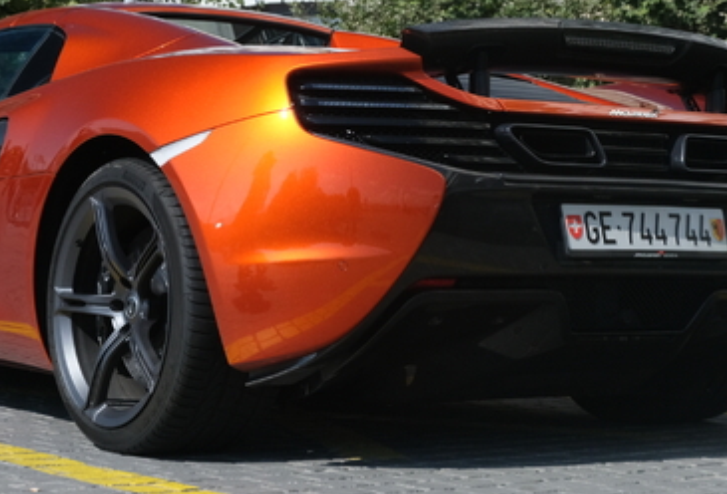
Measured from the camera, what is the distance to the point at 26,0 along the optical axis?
2360 cm

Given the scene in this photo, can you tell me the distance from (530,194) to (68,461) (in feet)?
4.70

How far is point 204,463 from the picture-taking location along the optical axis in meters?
4.77

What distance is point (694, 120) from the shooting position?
16.2ft

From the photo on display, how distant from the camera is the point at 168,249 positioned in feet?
15.1

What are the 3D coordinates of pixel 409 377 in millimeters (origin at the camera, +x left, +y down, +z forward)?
(-121, 347, 4687)

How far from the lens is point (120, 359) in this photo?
4.92 metres

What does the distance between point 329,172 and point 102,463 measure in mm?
1053

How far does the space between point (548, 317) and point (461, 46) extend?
0.75 meters

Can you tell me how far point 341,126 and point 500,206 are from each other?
459 millimetres

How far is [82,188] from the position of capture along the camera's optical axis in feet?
16.3

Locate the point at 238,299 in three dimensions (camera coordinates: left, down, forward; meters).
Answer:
(0.32, 0.13, 4.43)

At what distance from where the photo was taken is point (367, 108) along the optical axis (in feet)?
14.6

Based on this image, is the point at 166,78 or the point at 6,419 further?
the point at 6,419

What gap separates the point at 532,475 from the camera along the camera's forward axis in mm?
4740

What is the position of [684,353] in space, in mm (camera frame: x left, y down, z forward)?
(-926, 308, 5140)

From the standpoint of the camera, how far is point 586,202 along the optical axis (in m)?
4.66

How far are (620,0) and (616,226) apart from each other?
35608 millimetres

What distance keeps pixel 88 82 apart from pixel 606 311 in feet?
5.37

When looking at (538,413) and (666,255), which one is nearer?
(666,255)
